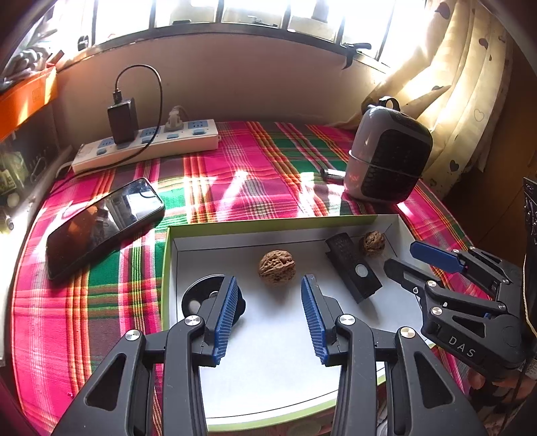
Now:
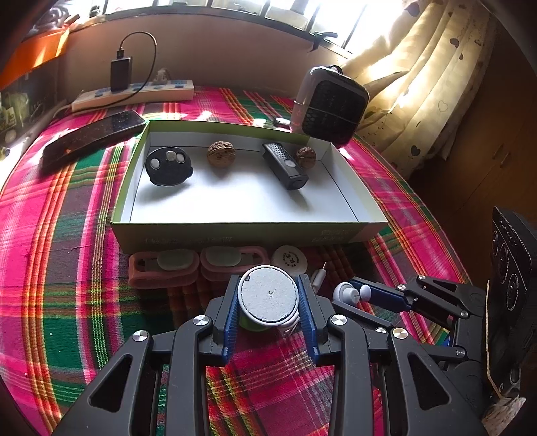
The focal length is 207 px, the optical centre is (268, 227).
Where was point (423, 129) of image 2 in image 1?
[461, 142]
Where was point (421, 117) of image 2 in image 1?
[459, 130]
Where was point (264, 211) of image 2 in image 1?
hidden
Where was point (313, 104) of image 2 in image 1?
[375, 161]
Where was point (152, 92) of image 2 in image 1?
[166, 144]
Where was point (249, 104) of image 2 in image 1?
[287, 145]
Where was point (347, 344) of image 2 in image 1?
on the gripper
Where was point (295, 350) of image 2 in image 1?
out of view
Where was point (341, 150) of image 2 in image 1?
[398, 201]
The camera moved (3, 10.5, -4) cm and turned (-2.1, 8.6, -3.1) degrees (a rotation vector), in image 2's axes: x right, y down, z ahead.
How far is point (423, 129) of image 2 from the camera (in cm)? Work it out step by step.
In image 1: (461, 142)
Lens distortion: too large to triangulate
Depth ≈ 62.5 cm
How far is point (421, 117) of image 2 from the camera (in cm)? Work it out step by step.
In image 1: (459, 130)
Lens distortion: too large to triangulate
Depth ≈ 58.5 cm
